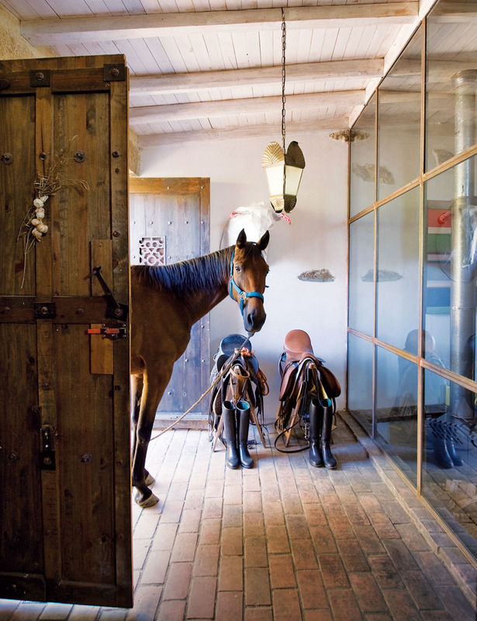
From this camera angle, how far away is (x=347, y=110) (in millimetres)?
3961

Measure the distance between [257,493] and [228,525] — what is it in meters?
0.43

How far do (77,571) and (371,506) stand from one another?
72.2 inches

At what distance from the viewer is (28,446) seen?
1.61 m

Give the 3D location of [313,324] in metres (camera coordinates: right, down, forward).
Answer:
(0.87, 0.16, 4.27)

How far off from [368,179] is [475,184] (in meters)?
1.80

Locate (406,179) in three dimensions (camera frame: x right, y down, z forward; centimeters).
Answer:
(127, -99, 280)

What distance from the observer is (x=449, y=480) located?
2275mm

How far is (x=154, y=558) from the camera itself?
2010 mm

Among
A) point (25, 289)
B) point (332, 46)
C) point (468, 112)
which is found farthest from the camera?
point (332, 46)

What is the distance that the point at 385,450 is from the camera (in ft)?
10.4

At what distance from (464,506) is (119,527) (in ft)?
6.12

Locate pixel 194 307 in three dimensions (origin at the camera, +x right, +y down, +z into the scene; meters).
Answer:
(-0.32, -0.02, 2.67)

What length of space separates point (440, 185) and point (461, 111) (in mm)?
407

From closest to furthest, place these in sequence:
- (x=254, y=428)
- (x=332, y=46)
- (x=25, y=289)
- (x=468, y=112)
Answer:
1. (x=25, y=289)
2. (x=468, y=112)
3. (x=332, y=46)
4. (x=254, y=428)

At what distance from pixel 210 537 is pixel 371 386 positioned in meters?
2.11

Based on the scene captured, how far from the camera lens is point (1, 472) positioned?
63.9 inches

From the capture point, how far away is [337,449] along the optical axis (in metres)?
3.38

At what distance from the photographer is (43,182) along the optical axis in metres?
1.53

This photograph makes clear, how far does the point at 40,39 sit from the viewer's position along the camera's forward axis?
7.75 ft

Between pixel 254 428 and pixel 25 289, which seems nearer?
pixel 25 289

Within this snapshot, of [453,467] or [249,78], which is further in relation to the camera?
[249,78]

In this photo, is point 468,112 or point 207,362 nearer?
point 468,112
